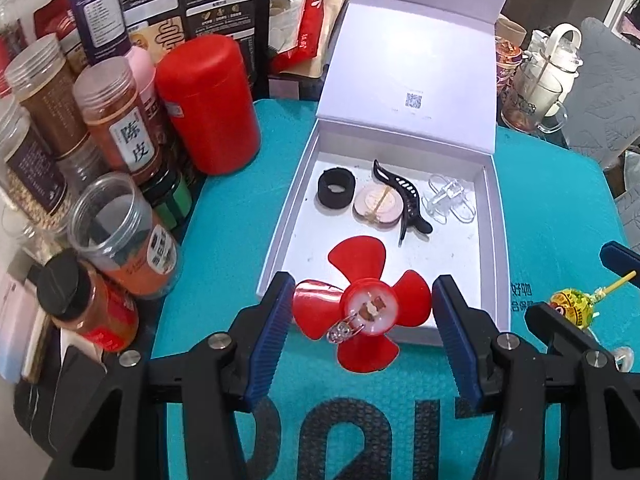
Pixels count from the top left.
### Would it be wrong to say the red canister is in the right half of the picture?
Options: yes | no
yes

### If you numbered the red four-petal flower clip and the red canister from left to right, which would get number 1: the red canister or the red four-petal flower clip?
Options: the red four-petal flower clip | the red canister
the red canister

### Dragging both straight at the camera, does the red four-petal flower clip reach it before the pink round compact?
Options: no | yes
yes

